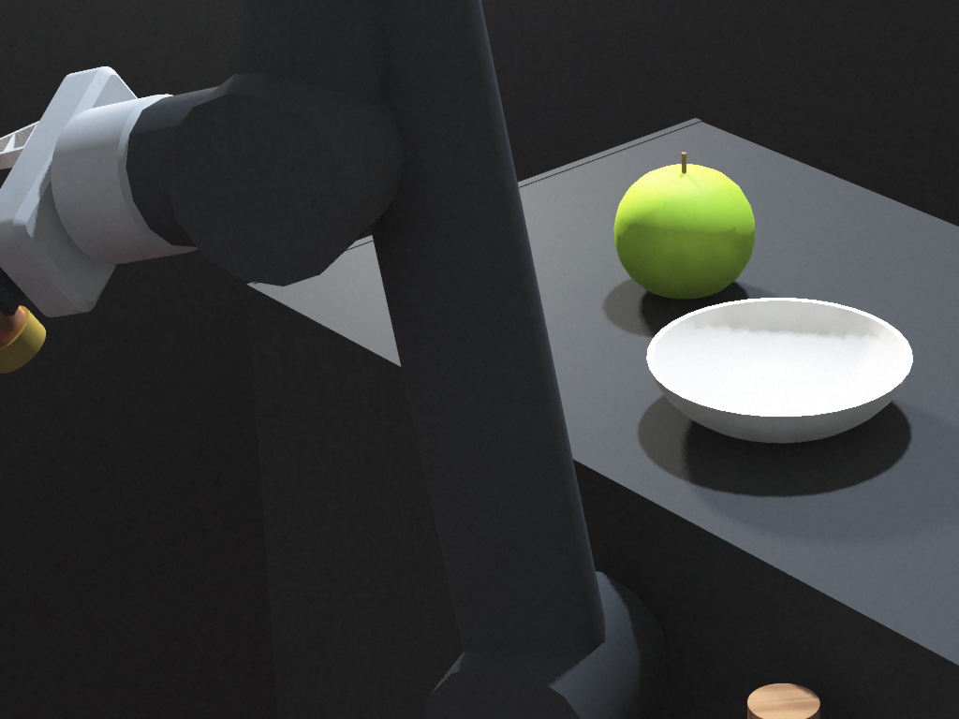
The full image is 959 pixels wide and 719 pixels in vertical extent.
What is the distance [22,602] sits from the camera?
1.91 metres

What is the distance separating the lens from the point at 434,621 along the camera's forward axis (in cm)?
163.0

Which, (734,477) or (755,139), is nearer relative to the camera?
(734,477)

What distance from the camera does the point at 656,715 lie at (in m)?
1.50

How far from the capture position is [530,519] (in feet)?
4.56

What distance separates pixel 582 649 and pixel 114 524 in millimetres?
574

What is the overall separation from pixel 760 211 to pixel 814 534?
1.115ft

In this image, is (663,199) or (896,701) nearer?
(896,701)

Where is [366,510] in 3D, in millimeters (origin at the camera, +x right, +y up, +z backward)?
(-56, -75, -1648)

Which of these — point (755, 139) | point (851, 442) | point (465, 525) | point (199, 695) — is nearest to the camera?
point (465, 525)

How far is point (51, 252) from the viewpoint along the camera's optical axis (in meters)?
1.38

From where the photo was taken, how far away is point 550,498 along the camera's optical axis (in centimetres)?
139.2

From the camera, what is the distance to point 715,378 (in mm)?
1546

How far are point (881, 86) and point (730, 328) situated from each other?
28.48 inches

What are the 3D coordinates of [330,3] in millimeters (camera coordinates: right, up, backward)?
(-58, 139, -1289)

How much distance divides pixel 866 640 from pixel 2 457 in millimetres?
657

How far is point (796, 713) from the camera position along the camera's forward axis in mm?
1366
